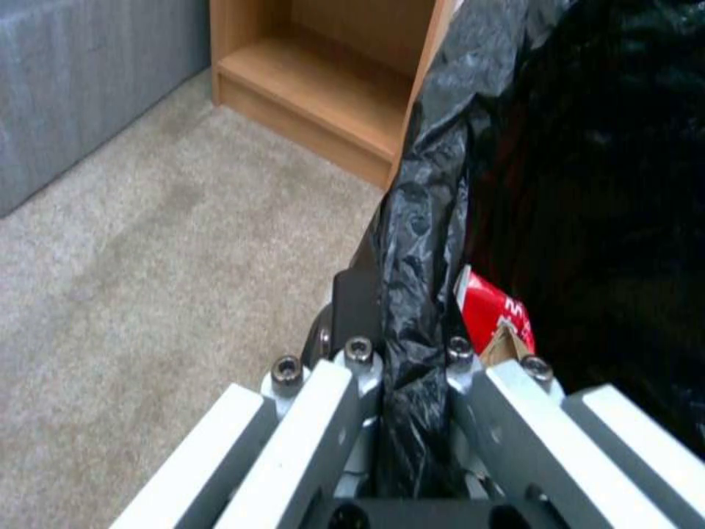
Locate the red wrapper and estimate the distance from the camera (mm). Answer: (493, 312), 260 mm
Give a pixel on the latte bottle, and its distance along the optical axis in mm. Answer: This image doesn't seem to have a latte bottle in it.
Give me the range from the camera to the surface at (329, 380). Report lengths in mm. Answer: 86 mm.
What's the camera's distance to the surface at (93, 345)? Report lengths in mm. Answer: 404 mm.
